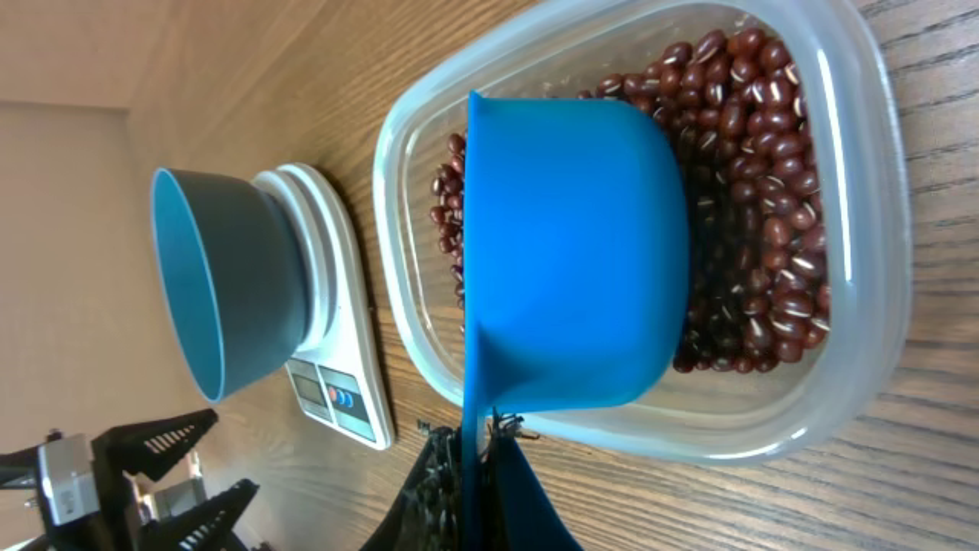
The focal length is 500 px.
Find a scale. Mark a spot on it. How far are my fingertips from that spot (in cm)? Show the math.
Where the fingertips would meet: pixel (484, 455), depth ≈ 9.5 cm
Scale: pixel (334, 368), depth ≈ 38.3 cm
Forward = object depth - fingertip depth = 38.3 - 9.5 = 28.8 cm
Right of the fingertips ≈ -11.7 cm
Down from the fingertips ≈ 3.8 cm
Total distance = √(forward² + right² + down²) = √(28.8² + (-11.7)² + 3.8²) = 31.3 cm
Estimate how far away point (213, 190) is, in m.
0.311
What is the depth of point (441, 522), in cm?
6.0
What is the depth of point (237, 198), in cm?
32.0
